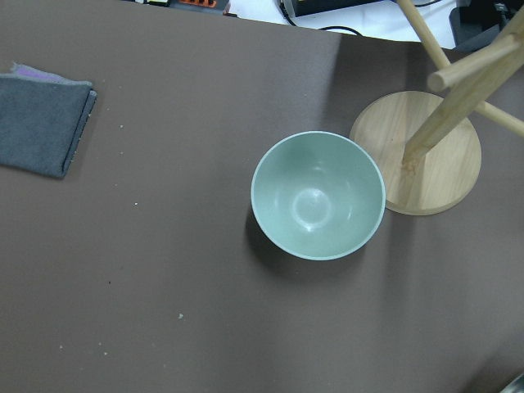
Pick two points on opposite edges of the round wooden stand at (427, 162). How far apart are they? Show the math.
True span ≈ 14.8 cm
Edge pixels: (391, 94), (451, 206)
Span in pixels = sqrt((451 - 391)^2 + (206 - 94)^2) = 127 px
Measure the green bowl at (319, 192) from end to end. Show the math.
True span ≈ 13.4 cm
Edge pixels: (271, 149), (364, 242)
Span in pixels = sqrt((364 - 271)^2 + (242 - 149)^2) = 132 px
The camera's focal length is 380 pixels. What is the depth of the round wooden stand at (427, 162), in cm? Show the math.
Distance = focal length * true span / span in pixels = 380 * 14.8 / 127 = 44.3 cm
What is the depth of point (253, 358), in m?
0.40
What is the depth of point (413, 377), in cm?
38.8
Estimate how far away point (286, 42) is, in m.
0.49
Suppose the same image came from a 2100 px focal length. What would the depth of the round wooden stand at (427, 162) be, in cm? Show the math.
Distance = focal length * true span / span in pixels = 2100 * 14.8 / 127 = 244.7 cm
